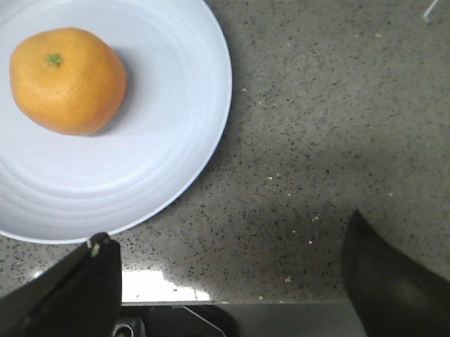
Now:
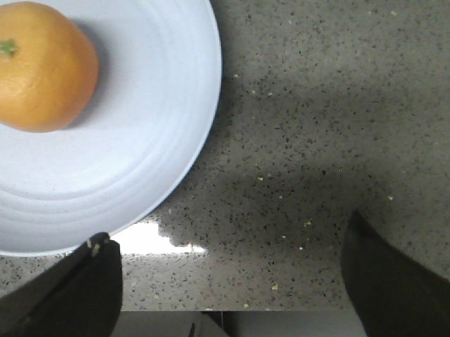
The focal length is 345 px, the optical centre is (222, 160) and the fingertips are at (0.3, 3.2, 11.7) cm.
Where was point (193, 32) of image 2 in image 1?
[207, 52]
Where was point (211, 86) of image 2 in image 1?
[223, 95]
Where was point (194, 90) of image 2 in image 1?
[208, 99]
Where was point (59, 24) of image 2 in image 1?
[96, 42]
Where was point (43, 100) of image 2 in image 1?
[82, 102]
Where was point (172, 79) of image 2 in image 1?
[189, 93]
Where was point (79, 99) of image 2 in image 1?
[111, 104]
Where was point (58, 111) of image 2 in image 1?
[94, 112]
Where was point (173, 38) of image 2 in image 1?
[189, 59]
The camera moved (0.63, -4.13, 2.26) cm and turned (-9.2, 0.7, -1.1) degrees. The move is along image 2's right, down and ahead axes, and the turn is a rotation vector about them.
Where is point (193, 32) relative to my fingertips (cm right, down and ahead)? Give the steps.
Match in image 1: (207, 52)
Lens distortion: small
Without the rotation = (207, 52) rotated by (9.2, -0.7, 1.1) degrees = (204, -13)
Shift in y = -13 - 32 = -45 px
Pixels from centre = -13 - 160 = -173 px
Depth = (focal length · move down - pixels from centre · move ahead) / shift = (345 · (-4.13) - (-173) · 2.26) / (-45) = (-1424.85 - (-390.98)) / (-45) = -1033.87 / (-45) = 23.0 cm
Right of the camera = (x - centre x) · depth / focal length = (193 - 222) · 23.0 / 345 = -1.9 cm
Down from the camera = (y - centre y) · depth / focal length = (32 - 160) · 23.0 / 345 = -8.5 cm
From the fingertips = (right, down, depth) - fingertips = (-1.9, -8.5, 23.0) - (0.3, 3.2, 11.7) = (-2.2, -11.7, 11.3) cm
Is that point where the fingertips would close? no
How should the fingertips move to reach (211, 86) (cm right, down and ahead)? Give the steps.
Match in image 1: (223, 95)
Lens distortion: small
Without the rotation = (223, 95) rotated by (9.2, -0.7, 1.1) degrees = (221, 35)
Shift in y = 35 - 86 = -51 px
Pixels from centre = 35 - 160 = -125 px
Depth = (focal length · move down - pixels from centre · move ahead) / shift = (345 · (-4.13) - (-125) · 2.26) / (-51) = (-1424.85 - (-282.5)) / (-51) = -1142.35 / (-51) = 22.4 cm
Right of the camera = (x - centre x) · depth / focal length = (211 - 222) · 22.4 / 345 = -0.7 cm
Down from the camera = (y - centre y) · depth / focal length = (86 - 160) · 22.4 / 345 = -4.8 cm
From the fingertips = (right, down, depth) - fingertips = (-0.7, -4.8, 22.4) - (0.3, 3.2, 11.7) = (-1.0, -8.0, 10.7) cm
Is that point where the fingertips would close? no
